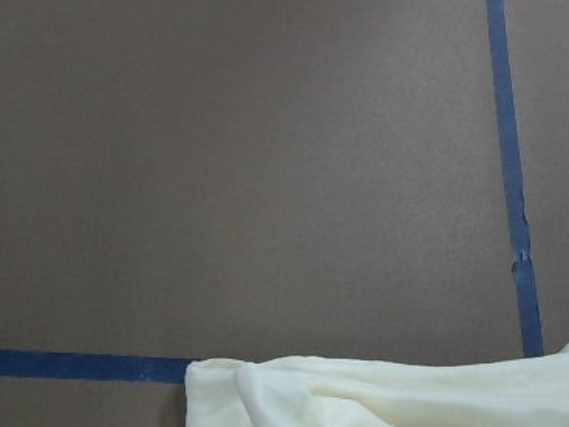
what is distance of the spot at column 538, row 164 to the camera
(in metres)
0.352 m

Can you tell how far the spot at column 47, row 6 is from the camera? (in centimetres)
34.9 cm

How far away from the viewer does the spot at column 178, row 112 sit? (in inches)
13.2 in

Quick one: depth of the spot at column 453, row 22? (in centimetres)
37.9 cm

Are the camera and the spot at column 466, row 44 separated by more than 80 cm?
No

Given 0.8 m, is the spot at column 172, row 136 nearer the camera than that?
Yes

